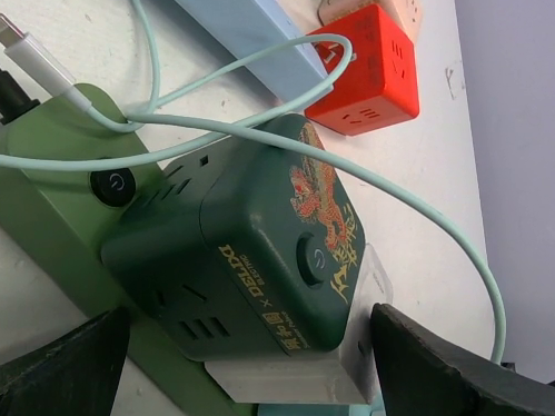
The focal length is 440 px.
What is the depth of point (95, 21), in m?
0.17
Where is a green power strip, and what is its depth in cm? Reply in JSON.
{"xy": [32, 182], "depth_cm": 11.9}
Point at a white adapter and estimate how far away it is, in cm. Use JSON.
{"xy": [294, 378], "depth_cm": 13.6}
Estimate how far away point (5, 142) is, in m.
0.12
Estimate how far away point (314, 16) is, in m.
0.32
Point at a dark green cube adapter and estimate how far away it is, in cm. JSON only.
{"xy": [244, 238], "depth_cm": 10.1}
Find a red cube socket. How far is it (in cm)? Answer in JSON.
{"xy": [372, 71], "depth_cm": 26.2}
